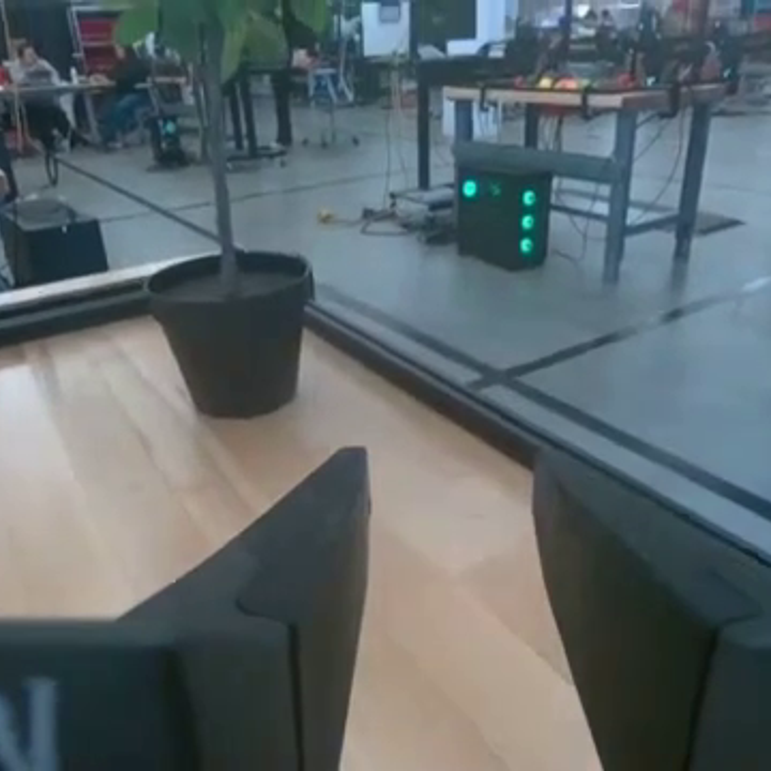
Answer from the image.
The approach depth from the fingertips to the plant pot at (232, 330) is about 0.364 meters.
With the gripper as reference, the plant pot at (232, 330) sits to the left.
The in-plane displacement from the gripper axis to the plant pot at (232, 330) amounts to 0.114 meters to the left and 0.077 meters down.
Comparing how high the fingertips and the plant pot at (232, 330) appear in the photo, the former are lower.
